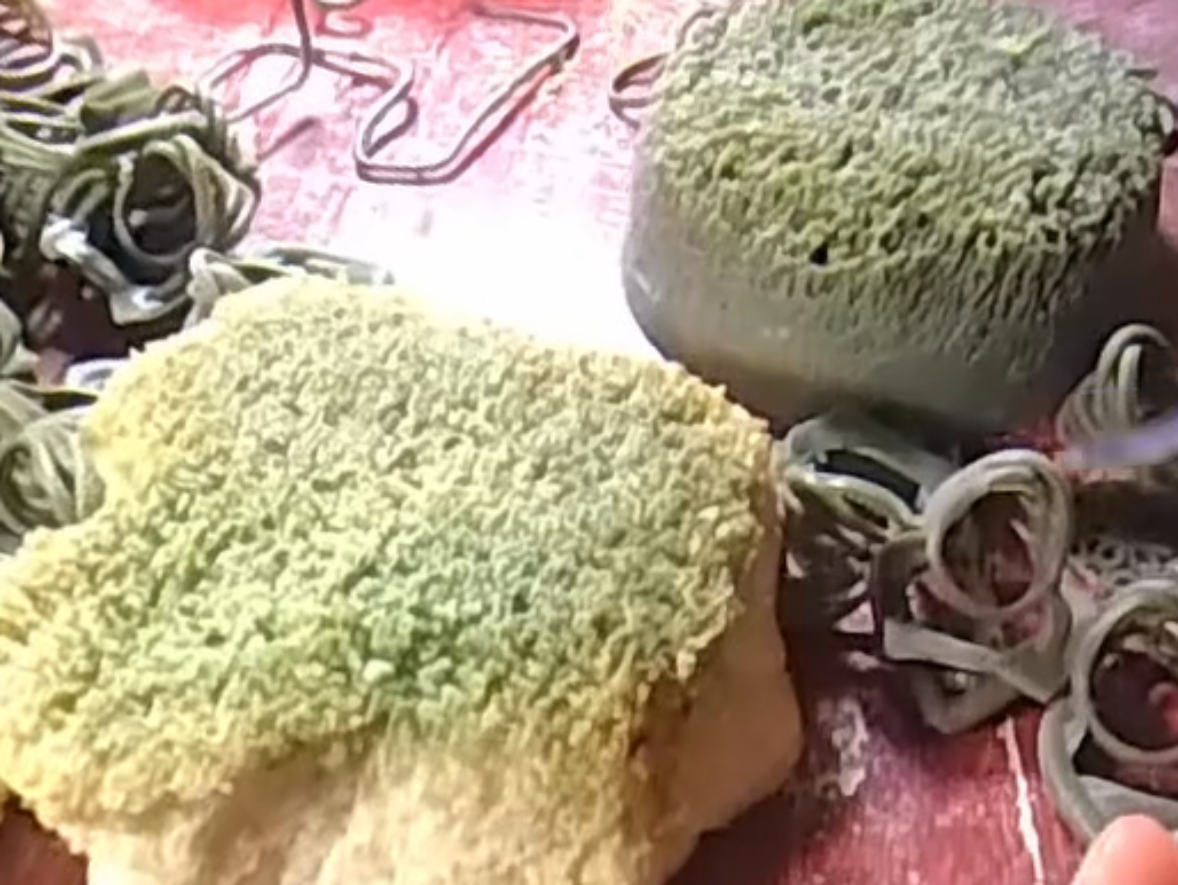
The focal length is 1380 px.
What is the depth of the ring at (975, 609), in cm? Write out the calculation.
Opposite edges: (973, 460), (973, 727)
Actual size ≈ 4.3 cm
Apparent size = 727 - 460 = 267 px
Depth = focal length × actual size / apparent size = 1380 × 4.3 / 267 = 22.2 cm
